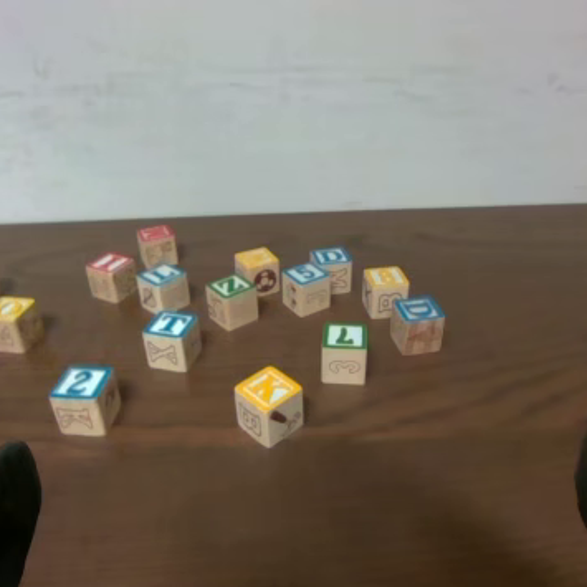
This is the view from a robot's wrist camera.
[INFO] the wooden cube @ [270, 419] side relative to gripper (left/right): Left
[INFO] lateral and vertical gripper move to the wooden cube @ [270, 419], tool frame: Left 20 millimetres, down 119 millimetres
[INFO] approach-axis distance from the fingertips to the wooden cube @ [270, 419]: 176 millimetres
